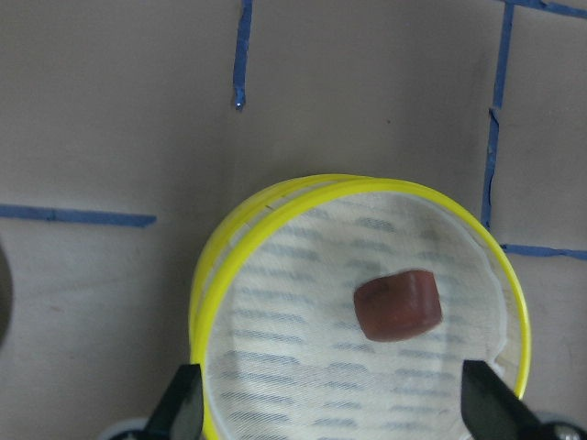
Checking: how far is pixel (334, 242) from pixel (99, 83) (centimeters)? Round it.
~22cm.

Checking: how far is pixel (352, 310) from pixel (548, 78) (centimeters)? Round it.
~31cm.

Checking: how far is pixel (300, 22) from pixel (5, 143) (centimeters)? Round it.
~25cm.

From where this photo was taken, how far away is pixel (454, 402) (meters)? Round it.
~0.31m.

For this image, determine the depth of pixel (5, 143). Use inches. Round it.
~13in.

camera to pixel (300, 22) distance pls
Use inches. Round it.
~14in.

